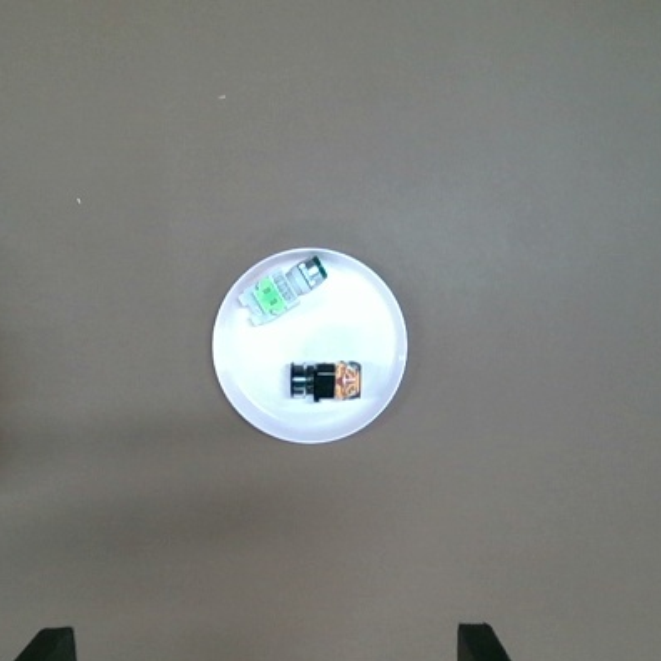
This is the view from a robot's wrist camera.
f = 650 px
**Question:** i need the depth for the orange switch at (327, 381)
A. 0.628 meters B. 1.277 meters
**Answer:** A.

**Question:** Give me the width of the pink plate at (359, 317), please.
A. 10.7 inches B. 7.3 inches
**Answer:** B.

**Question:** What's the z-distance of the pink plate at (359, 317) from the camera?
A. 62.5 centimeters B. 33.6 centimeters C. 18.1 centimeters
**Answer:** A.

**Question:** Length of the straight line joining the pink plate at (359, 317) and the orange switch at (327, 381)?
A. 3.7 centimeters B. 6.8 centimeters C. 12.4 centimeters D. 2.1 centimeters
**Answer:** B.

